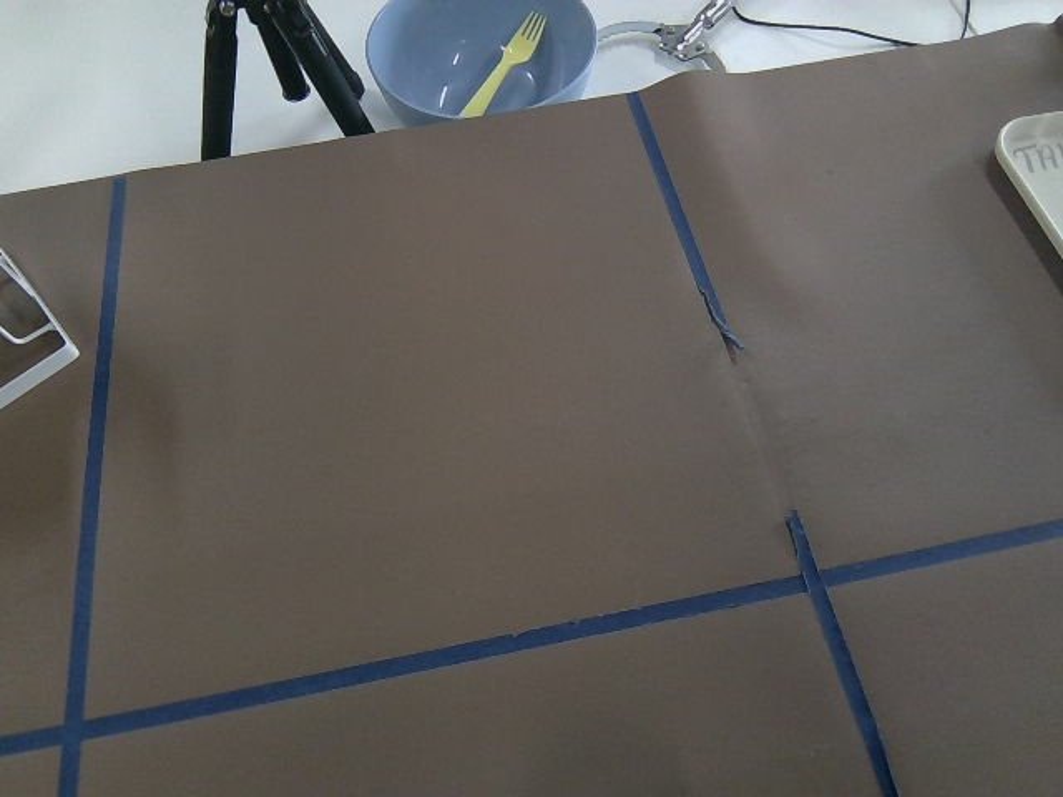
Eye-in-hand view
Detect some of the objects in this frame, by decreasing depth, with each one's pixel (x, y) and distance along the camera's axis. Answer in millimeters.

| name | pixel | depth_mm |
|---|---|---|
| silver metal clamp | [685, 42] | 763 |
| yellow plastic fork | [524, 44] | 712 |
| blue plastic bowl | [427, 58] | 703 |
| black tripod | [296, 44] | 572 |
| white plastic tray | [1028, 148] | 564 |

